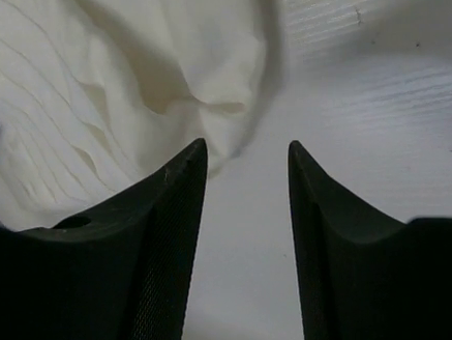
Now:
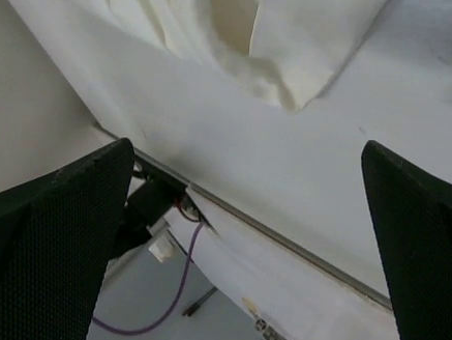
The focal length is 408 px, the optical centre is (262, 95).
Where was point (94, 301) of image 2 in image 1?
on the gripper
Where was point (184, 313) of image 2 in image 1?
out of view
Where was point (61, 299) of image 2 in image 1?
on the gripper
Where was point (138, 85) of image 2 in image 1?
hidden
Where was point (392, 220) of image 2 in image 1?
on the gripper
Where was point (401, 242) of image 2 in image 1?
on the gripper
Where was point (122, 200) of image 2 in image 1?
on the gripper
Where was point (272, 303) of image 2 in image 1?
out of view
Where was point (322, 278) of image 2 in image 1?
out of view
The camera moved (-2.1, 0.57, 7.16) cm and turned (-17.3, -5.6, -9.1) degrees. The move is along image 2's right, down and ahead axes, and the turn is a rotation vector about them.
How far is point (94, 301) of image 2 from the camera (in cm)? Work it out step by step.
Same point in image 1: it moves with the camera, so can't triangulate
Estimated depth ~ 11.5 cm
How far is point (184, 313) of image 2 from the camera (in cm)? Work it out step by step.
Same point in image 1: out of view, so can't triangulate
Estimated depth ~ 205.0 cm
